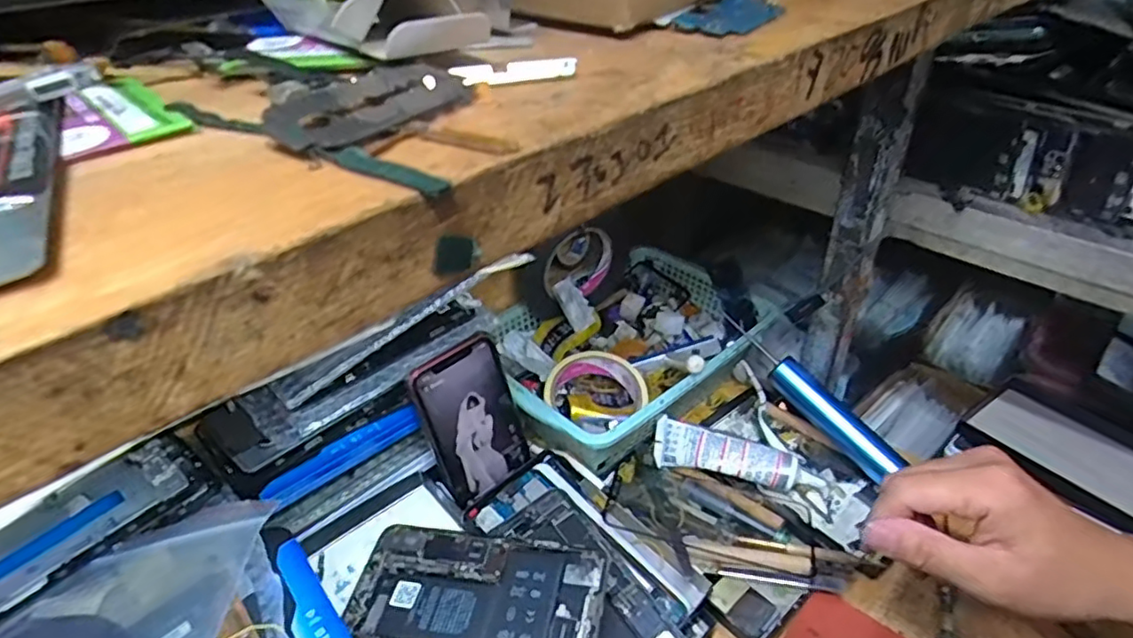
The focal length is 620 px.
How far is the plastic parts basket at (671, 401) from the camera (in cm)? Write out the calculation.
Endpoints: (519, 417), (708, 274)
Actual size ≈ 23.5 cm
Apparent size = √((708 - 519)² + (417 - 274)²) = 237 px
Depth = focal length · actual size / apparent size = 620 · 23.5 / 237 = 61.5 cm
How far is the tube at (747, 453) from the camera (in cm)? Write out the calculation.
Endpoints: (654, 447), (826, 481)
Actual size ≈ 14.8 cm
Apparent size = √((826 - 654)² + (481 - 447)²) = 175 px
Depth = focal length · actual size / apparent size = 620 · 14.8 / 175 = 52.4 cm
